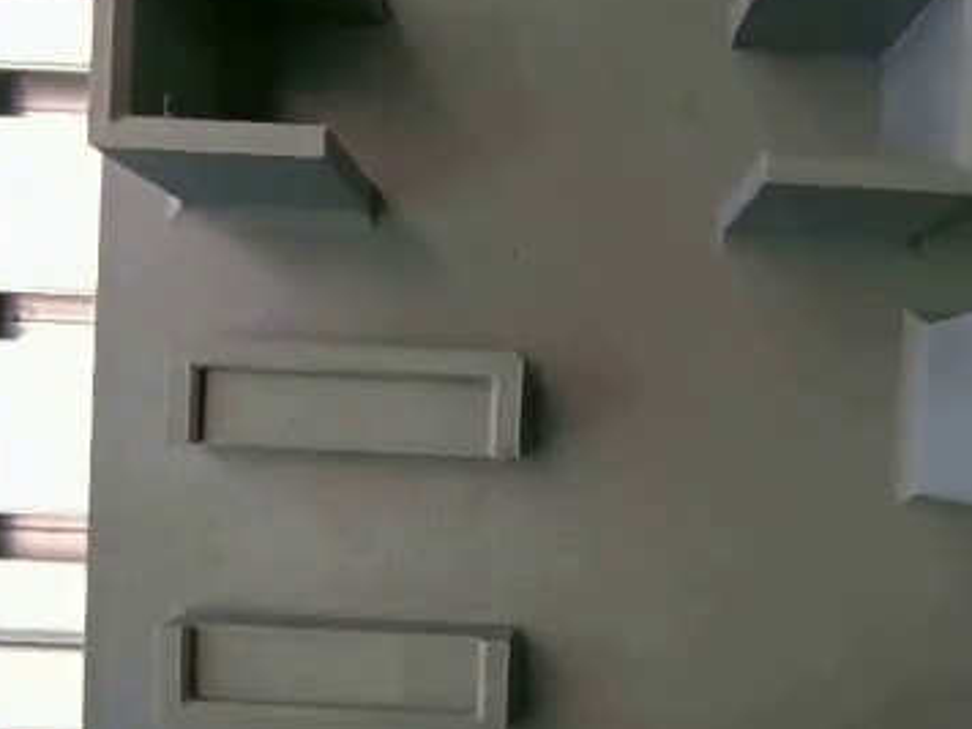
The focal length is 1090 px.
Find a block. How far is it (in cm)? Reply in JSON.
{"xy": [296, 678], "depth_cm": 18.0}
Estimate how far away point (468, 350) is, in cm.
17.7
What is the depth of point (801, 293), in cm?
18.9
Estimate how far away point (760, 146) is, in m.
0.19
